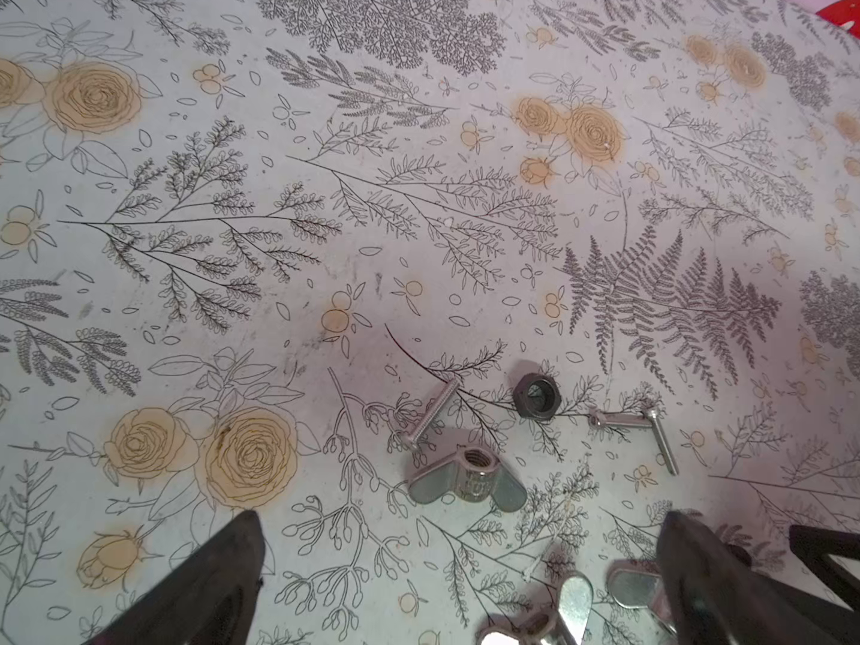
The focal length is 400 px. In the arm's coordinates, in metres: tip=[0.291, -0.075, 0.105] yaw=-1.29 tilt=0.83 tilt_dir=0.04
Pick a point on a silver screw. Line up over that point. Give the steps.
Silver screw: pixel (409, 438)
Going straight down, the gripper lands at: (415, 489)
Error right in the picture ≈ -0.003 m
Error up in the picture ≈ 0.021 m
Picture right, in the arm's axes = (cos(yaw), sin(yaw)) = (cos(-1.29), sin(-1.29)) = (0.277, -0.961)
Picture up, in the arm's axes = (-sin(yaw), cos(yaw)) = (0.961, 0.277)
Move = error right * picture right + error up * picture up = -0.003 * (0.277, -0.961) + 0.021 * (0.961, 0.277) = (0.019, 0.009) m
Goal = tip + move = (0.291, -0.075) + (0.019, 0.009) = (0.310, -0.066) m
Length of the move = sqrt(0.019^2 + 0.009^2) = 0.021 m
Already lined up (within 0.02 m)? 0.021 >= 0.02, so no
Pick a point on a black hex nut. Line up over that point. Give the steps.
Black hex nut: pixel (537, 398)
Going straight down, the gripper lands at: (415, 489)
Error right in the picture ≈ 0.062 m
Error up in the picture ≈ 0.038 m
Picture right, in the arm's axes = (cos(yaw), sin(yaw)) = (cos(-1.29), sin(-1.29)) = (0.277, -0.961)
Picture up, in the arm's axes = (-sin(yaw), cos(yaw)) = (0.961, 0.277)
Move = error right * picture right + error up * picture up = 0.062 * (0.277, -0.961) + 0.038 * (0.961, 0.277) = (0.054, -0.049) m
Goal = tip + move = (0.291, -0.075) + (0.054, -0.049) = (0.345, -0.124) m
Length of the move = sqrt(0.054^2 + (-0.049)^2) = 0.073 m
Already lined up (within 0.02 m)? 0.073 >= 0.02, so no
